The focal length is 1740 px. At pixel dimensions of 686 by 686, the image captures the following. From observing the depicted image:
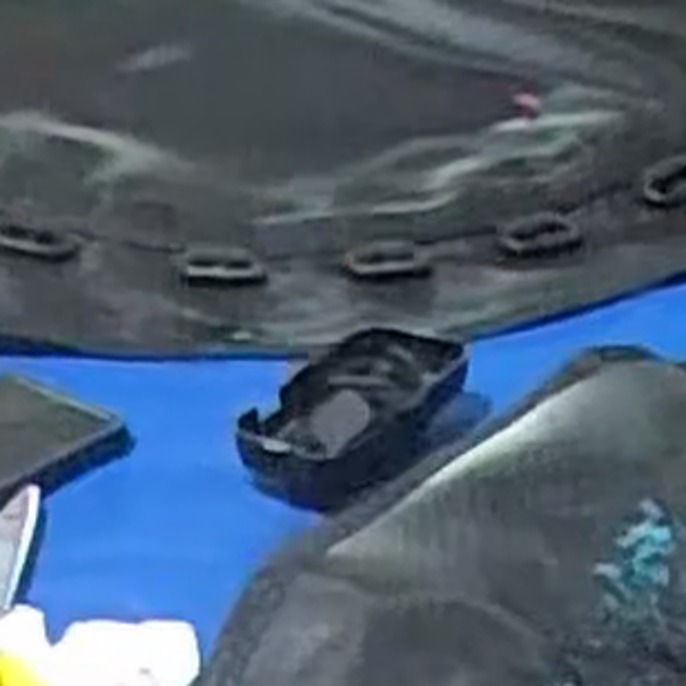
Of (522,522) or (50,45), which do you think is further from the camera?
(50,45)

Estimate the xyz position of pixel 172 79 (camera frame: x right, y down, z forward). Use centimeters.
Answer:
(-9.5, -14.5, 97.7)

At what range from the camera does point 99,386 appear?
0.74 meters

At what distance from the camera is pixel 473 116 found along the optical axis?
1.00 meters

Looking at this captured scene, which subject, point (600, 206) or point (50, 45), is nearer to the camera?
point (600, 206)

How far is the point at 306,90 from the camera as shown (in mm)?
972

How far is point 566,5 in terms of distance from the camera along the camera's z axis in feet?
3.67

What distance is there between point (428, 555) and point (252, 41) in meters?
0.52

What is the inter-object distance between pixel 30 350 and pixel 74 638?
0.24 m

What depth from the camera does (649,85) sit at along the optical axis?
100.2 centimetres

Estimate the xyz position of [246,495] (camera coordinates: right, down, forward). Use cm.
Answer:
(-3.6, 5.7, 64.8)

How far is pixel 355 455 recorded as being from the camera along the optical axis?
64.6 cm

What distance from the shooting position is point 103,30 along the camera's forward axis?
3.398ft

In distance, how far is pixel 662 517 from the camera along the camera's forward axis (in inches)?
22.67

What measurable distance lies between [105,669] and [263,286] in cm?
31.5

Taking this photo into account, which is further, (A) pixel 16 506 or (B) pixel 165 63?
(B) pixel 165 63

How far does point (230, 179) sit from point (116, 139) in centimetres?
6.8

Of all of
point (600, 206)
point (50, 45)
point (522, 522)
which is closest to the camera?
point (522, 522)

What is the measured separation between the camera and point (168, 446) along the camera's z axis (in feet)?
2.27

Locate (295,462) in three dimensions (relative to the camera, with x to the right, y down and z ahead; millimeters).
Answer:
(-18, 44, 646)

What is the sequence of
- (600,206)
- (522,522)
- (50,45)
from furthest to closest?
1. (50,45)
2. (600,206)
3. (522,522)

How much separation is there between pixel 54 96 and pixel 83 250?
5.64 inches

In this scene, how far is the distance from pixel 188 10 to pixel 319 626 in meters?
0.60
